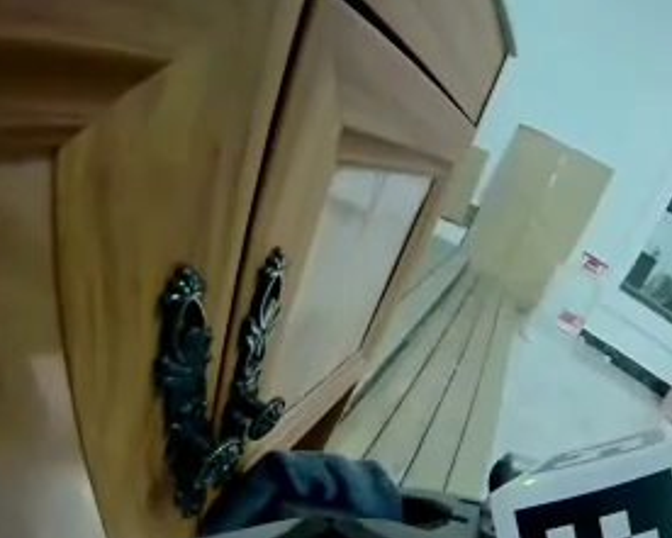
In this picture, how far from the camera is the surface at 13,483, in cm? 6.8 cm
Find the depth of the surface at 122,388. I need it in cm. 9.1 cm
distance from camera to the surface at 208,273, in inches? 4.0 in
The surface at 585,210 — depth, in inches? 78.6 in
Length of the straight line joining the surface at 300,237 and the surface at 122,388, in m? 0.087 m
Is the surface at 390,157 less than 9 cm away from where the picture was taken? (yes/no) no
